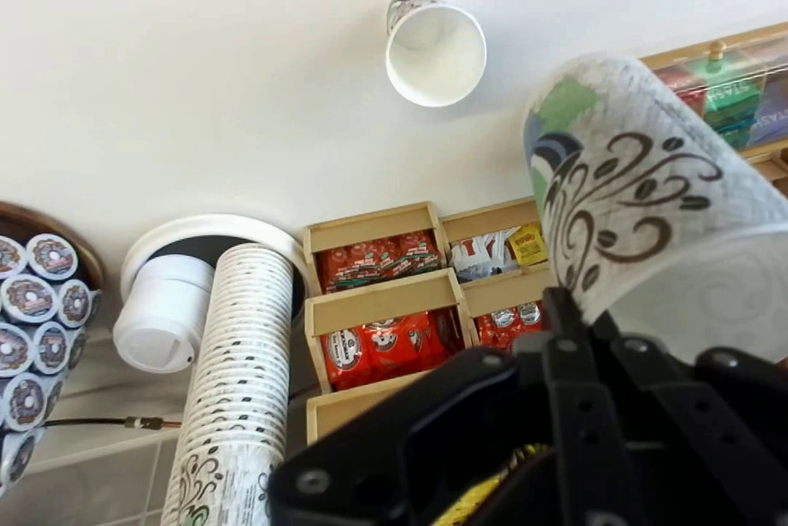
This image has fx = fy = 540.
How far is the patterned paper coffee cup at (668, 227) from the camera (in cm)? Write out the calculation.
Actual size ≈ 6.4 cm
Opposite edges: (587, 323), (734, 150)
Apparent size = √((734 - 587)² + (323 - 150)²) = 227 px
Depth = focal length · actual size / apparent size = 540 · 6.4 / 227 = 15.2 cm
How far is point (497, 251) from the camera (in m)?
0.683
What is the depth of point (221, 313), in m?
0.570
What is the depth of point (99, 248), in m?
0.630
